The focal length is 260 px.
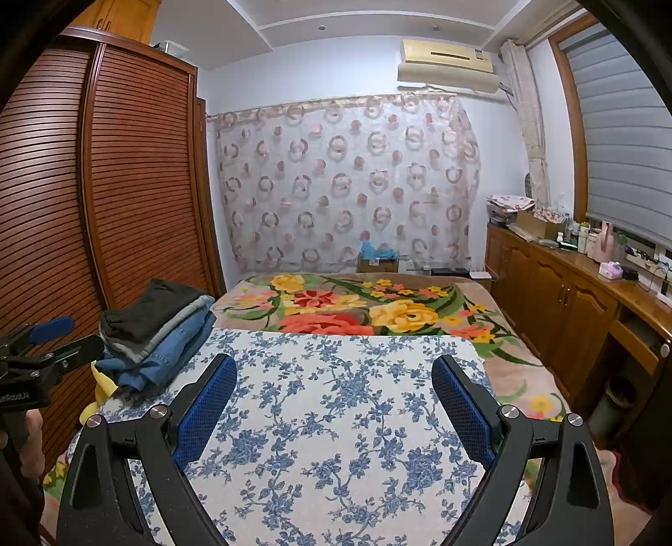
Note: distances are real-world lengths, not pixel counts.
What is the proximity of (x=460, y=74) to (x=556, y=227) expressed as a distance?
51.37 inches

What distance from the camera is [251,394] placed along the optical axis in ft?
1.178

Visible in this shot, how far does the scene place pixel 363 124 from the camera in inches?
69.99

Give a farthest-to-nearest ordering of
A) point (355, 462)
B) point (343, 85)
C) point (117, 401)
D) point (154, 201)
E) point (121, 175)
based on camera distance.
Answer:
point (343, 85) → point (154, 201) → point (121, 175) → point (117, 401) → point (355, 462)

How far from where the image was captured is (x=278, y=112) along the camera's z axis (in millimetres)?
1768

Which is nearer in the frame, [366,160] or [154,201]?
[154,201]

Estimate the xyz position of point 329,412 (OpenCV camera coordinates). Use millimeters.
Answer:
(-8, 184, 321)

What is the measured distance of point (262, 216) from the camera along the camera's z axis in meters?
2.053

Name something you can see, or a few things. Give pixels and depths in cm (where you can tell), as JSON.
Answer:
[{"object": "slatted wardrobe", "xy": [138, 184], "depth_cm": 91.5}, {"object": "bed", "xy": [518, 378]}]

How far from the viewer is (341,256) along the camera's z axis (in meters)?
2.125

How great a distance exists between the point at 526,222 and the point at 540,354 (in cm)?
77.8

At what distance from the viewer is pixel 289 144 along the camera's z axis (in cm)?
185.7

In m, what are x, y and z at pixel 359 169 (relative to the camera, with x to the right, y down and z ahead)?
(0.173, -0.771, 1.901)

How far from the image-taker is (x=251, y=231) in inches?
82.51

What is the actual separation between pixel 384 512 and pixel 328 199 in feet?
6.492

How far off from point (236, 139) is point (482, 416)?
7.390ft

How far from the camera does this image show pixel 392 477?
21.7 cm

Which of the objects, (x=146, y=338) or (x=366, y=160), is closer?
(x=146, y=338)
